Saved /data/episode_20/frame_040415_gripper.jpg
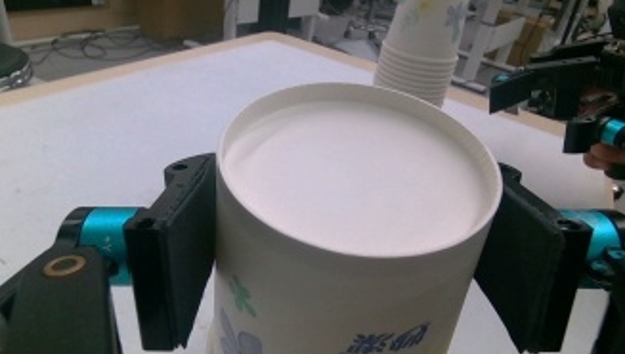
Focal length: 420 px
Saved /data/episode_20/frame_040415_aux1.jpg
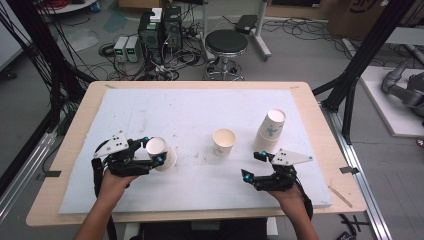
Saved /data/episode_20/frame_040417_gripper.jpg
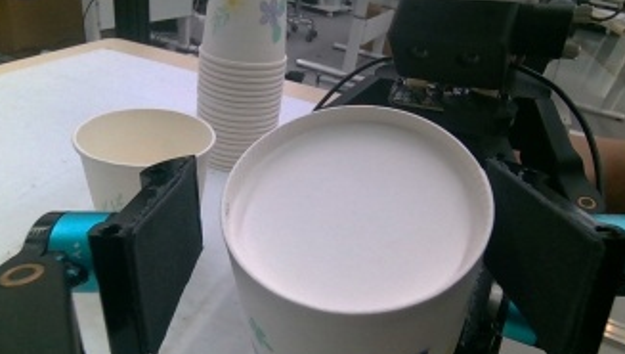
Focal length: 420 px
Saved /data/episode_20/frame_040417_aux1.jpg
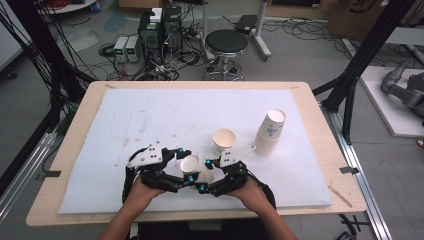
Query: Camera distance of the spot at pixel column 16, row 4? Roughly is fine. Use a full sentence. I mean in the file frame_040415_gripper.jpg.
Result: By my estimate, the spot at pixel column 16, row 4 is 2.1 metres from the camera.
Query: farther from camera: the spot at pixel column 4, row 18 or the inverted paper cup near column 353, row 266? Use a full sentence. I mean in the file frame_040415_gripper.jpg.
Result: Out of the spot at pixel column 4, row 18 and the inverted paper cup near column 353, row 266, the one further from the camera is the spot at pixel column 4, row 18.
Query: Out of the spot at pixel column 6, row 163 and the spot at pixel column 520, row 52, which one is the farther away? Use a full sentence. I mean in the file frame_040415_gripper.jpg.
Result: Between the spot at pixel column 6, row 163 and the spot at pixel column 520, row 52, the greater distance from the camera belongs to the spot at pixel column 520, row 52.
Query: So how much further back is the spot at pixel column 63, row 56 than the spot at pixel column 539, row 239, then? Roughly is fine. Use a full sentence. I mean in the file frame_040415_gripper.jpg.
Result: Behind the spot at pixel column 539, row 239, at a greater camera distance, sits the spot at pixel column 63, row 56, by 2.0 metres.
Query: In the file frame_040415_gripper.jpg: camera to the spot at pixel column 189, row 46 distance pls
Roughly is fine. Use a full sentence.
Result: The range from the camera to the spot at pixel column 189, row 46 is 2.5 metres.
